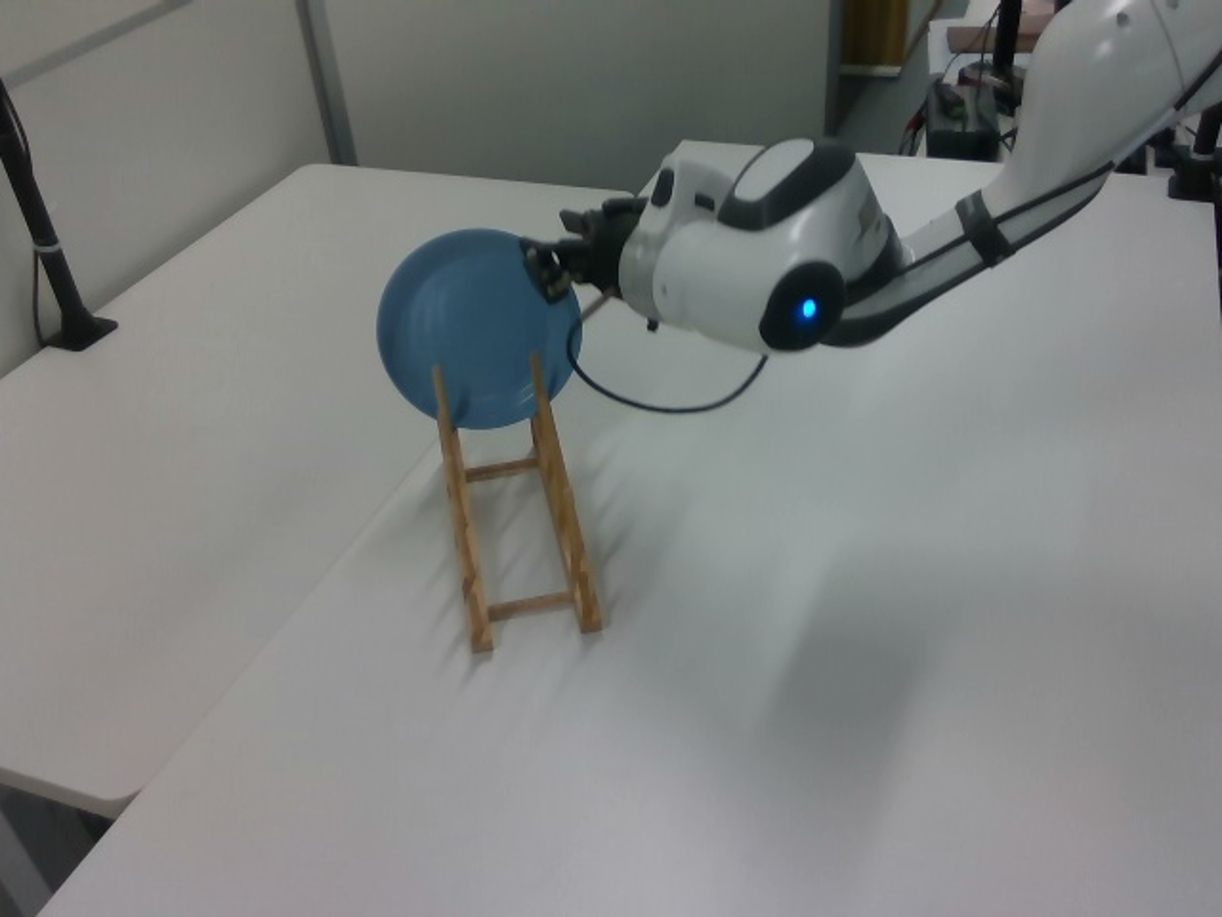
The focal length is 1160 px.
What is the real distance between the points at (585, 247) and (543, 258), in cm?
5.5
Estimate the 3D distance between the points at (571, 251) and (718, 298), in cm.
22.3
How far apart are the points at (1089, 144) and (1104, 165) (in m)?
0.03
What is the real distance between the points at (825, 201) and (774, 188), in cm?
3.8
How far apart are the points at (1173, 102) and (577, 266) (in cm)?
46.4
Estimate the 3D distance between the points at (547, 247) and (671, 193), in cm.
17.0
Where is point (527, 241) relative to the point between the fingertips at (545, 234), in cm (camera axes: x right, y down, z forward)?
-1.4, 1.2, -2.6
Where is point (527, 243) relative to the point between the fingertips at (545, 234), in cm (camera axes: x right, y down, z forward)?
-1.4, 1.4, -3.0
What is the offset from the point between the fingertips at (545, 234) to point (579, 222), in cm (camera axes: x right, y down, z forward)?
3.3, -0.7, -1.8
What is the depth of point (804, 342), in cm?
83.2
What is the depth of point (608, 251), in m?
0.95
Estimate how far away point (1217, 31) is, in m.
0.77
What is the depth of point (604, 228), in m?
0.97
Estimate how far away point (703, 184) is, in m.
0.92
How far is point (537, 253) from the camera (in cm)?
104.4
